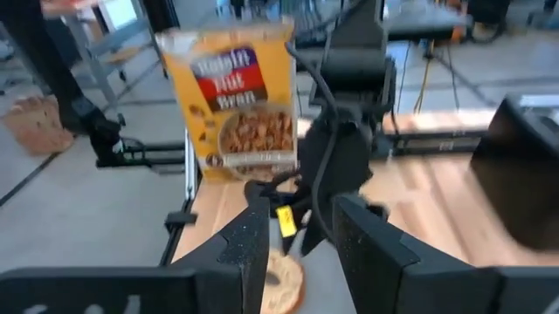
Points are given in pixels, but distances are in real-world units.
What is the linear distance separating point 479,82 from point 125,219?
128.95 inches

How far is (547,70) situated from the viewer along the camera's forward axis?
2780 millimetres

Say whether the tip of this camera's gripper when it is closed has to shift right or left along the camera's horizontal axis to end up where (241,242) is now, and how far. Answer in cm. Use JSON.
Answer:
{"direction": "left", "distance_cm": 1.9}

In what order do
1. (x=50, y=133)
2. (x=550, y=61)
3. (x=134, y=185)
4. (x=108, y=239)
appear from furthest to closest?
1. (x=550, y=61)
2. (x=50, y=133)
3. (x=134, y=185)
4. (x=108, y=239)

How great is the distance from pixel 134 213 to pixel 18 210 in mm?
856

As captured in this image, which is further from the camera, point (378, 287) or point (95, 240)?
point (95, 240)

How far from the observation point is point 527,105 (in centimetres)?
45.9

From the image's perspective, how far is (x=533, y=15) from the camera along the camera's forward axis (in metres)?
3.76

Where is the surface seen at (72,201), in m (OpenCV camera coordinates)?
(-1.386, 0.286, 1.901)

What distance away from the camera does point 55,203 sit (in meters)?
1.90

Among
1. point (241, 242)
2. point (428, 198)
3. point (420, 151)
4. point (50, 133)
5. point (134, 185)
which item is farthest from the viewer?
point (50, 133)

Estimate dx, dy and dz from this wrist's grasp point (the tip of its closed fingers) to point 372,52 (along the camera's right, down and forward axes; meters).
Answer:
(0.086, -0.126, 0.174)

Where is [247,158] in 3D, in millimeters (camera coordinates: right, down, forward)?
(-60, -1, 582)

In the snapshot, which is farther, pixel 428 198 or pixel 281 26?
pixel 428 198

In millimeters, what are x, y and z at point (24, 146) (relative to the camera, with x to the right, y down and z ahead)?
(-2144, -102, 2370)

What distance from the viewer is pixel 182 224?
1.760ft

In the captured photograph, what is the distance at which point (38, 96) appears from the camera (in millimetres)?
2405

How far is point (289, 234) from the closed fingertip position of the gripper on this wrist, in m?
0.23

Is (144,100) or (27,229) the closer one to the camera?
(27,229)

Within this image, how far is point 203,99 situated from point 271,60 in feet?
0.46

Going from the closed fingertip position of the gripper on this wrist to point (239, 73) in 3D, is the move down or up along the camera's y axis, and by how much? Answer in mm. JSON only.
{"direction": "up", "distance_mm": 160}

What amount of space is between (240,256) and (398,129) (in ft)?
2.33

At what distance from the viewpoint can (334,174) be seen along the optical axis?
24.8cm

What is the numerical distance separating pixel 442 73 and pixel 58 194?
11.814 ft

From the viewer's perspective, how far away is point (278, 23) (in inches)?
16.95

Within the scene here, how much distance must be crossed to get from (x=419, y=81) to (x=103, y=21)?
3123mm

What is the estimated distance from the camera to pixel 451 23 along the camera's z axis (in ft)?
2.97
